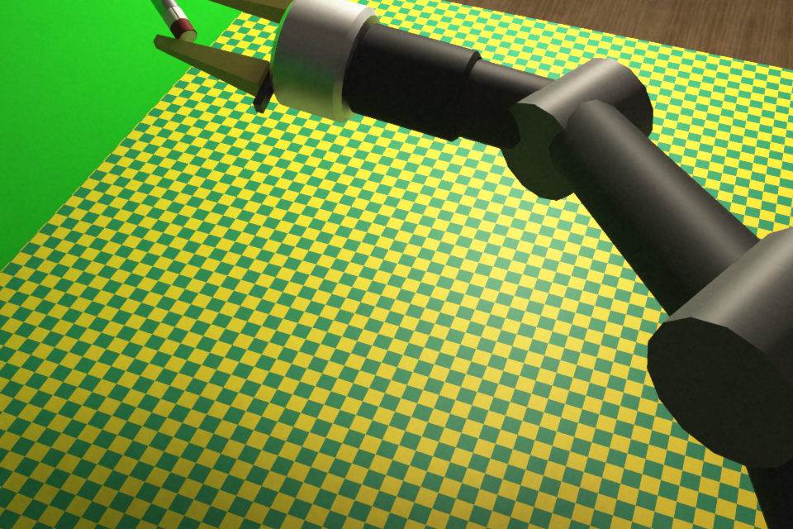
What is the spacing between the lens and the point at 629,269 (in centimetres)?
73.8

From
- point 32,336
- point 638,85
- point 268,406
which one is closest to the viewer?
point 638,85

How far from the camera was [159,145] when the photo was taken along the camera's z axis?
84.7 cm

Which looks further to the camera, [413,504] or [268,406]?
[268,406]

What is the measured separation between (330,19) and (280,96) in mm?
60

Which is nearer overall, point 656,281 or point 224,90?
point 656,281

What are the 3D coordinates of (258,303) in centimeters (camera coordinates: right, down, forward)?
(-10.9, 3.1, 71.2)

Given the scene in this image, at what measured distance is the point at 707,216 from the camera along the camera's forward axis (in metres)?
0.392

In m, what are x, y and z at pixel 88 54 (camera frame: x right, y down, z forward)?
(-0.262, -0.178, 0.770)

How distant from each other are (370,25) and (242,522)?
1.084ft

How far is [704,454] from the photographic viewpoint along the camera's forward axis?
0.620 m

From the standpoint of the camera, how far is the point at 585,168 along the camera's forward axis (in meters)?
0.481

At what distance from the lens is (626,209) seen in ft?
1.412

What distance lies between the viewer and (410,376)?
0.664m

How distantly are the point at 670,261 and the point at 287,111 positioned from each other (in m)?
0.564

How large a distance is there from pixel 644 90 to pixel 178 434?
384 millimetres

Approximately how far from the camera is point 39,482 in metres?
0.604

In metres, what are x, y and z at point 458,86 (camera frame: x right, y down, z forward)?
(0.038, -0.108, 0.550)

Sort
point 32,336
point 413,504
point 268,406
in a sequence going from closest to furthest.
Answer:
point 413,504 → point 268,406 → point 32,336

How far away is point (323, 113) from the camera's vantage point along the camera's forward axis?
23.12 inches

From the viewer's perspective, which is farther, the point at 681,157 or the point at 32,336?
the point at 681,157

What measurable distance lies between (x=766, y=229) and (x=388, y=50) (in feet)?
1.300

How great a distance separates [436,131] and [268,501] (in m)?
0.264
